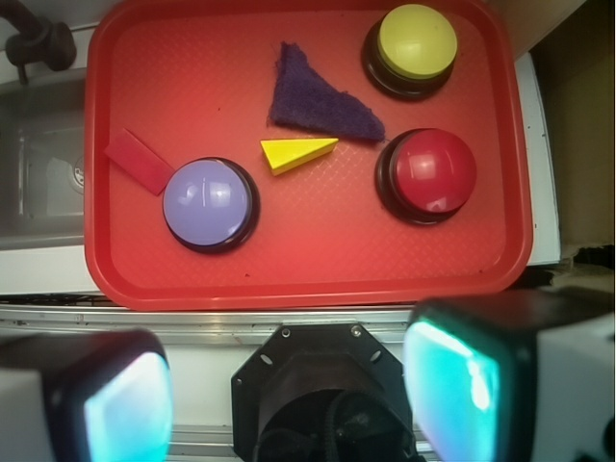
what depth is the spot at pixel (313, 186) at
29.2 cm
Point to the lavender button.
(209, 202)
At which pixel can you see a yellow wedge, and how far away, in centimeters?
(296, 153), 26.2 cm
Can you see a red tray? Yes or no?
yes
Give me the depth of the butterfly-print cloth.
no butterfly-print cloth in view
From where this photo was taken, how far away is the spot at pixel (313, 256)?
28.9 cm
